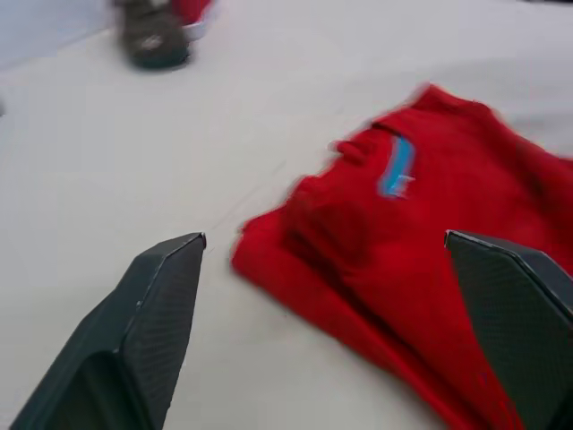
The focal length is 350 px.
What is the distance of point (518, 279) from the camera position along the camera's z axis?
69 millimetres

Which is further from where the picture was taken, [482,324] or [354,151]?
[354,151]

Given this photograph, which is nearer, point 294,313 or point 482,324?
point 482,324

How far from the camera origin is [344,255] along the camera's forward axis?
17.0 cm

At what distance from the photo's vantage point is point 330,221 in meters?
0.177

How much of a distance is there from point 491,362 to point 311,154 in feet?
0.735

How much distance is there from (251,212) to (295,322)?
3.41 inches

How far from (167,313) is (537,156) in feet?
0.823

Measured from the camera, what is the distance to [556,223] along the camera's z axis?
221mm

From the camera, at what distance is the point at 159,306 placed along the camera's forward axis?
68 millimetres

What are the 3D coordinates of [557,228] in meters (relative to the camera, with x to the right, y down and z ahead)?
(0.171, 0.009, 0.220)

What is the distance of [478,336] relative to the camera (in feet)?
0.275

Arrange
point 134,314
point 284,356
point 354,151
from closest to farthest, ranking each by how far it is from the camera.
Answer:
point 134,314 < point 284,356 < point 354,151

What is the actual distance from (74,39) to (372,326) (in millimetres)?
472

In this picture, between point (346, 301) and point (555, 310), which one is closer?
point (555, 310)

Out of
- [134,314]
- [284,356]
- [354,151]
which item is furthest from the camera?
[354,151]

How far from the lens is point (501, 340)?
0.246 feet

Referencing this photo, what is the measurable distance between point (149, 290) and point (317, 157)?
23.1 centimetres

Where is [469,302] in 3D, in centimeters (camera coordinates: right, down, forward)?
(4.6, 2.2, 8.8)

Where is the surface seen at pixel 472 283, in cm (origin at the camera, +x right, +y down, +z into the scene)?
(4.6, 1.7, 8.7)

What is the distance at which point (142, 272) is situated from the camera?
6.9 centimetres

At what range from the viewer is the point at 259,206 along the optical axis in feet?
0.798

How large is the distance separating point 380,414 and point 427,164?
0.510 ft
